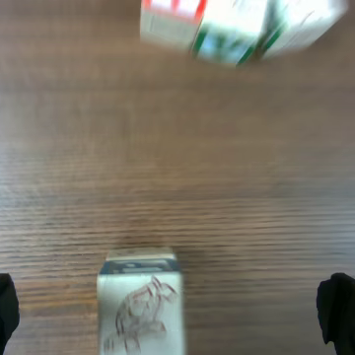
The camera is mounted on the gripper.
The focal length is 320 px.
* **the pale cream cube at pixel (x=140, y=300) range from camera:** 4.2 in
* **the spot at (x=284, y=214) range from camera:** 7.0 in
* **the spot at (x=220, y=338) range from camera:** 6.6 in
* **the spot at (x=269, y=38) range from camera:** 6.8 in
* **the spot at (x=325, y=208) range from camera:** 7.1 in
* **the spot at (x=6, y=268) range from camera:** 6.3 in
